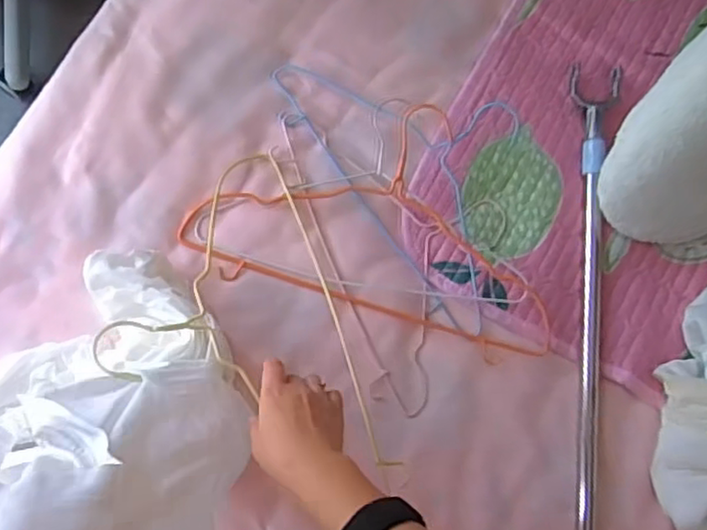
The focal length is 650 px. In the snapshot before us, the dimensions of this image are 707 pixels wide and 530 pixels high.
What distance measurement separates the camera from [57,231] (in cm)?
71.2

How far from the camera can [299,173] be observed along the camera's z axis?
75.6 cm

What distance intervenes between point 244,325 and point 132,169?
0.714ft

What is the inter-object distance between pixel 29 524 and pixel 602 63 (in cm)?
77.3

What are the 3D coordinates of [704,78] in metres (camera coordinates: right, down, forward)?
(0.304, -0.162, 0.580)

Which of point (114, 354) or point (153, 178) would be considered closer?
point (114, 354)

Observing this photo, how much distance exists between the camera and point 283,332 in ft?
2.401

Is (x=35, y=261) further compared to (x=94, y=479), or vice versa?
(x=35, y=261)

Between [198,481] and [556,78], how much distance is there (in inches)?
24.25

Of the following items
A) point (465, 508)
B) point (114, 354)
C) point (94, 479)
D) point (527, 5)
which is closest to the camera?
point (94, 479)

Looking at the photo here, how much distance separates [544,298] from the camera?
0.773 meters

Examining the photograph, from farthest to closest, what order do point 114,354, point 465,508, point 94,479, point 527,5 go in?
1. point 527,5
2. point 465,508
3. point 114,354
4. point 94,479

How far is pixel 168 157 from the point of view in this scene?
73.3 cm

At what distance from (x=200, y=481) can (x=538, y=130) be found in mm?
554

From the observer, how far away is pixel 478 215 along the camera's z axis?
0.781 meters

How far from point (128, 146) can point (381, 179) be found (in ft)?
0.953

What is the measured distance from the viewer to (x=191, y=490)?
0.520 meters

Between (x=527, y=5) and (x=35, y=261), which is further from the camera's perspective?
(x=527, y=5)

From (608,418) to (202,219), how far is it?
521mm

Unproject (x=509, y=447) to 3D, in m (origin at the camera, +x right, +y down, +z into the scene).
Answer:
(0.177, 0.207, 0.748)

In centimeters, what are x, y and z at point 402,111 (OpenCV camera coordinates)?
(5.5, -17.7, 75.1)

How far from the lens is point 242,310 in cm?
73.2

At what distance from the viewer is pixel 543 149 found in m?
0.793
